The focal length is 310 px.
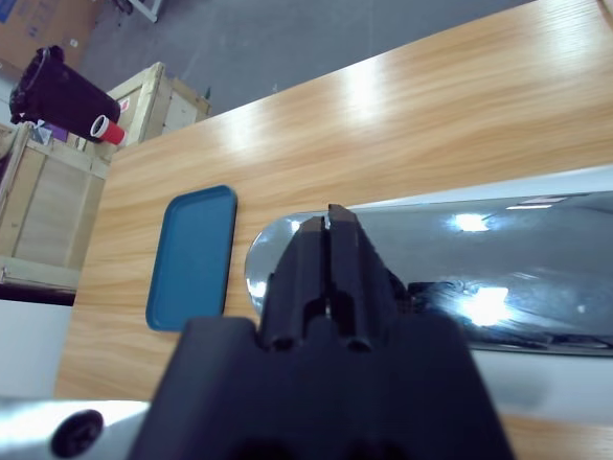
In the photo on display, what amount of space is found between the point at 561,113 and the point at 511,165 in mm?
70

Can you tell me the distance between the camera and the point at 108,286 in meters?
0.622

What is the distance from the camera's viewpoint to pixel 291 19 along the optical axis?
6.189 feet

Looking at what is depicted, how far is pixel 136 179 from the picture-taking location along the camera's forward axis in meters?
0.696

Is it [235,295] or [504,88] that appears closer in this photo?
[504,88]

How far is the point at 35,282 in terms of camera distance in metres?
0.794

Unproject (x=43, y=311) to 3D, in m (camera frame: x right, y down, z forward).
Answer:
(-0.560, 0.173, 0.672)

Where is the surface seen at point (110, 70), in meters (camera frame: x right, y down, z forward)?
(-1.921, -1.563, 3.186)

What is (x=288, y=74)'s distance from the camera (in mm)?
1743

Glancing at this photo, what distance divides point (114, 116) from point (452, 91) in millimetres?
1259

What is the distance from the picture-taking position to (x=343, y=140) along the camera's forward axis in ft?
1.441

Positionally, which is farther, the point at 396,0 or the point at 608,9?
the point at 396,0

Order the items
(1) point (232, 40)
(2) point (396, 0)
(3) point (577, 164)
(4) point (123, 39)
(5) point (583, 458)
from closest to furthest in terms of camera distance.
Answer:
1. (5) point (583, 458)
2. (3) point (577, 164)
3. (2) point (396, 0)
4. (1) point (232, 40)
5. (4) point (123, 39)

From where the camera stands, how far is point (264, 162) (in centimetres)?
51.0

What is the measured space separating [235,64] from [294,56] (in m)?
0.486

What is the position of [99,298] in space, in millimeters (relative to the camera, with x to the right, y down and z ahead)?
(-406, 135, 623)

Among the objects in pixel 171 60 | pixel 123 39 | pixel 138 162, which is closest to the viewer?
pixel 138 162

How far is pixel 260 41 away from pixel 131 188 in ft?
5.513

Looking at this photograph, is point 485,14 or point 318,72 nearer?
point 485,14

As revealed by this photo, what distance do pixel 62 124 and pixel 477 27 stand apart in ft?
4.321

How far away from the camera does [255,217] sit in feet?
1.585

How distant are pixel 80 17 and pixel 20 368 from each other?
181.51 inches

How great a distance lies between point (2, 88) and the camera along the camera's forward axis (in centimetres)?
327.8
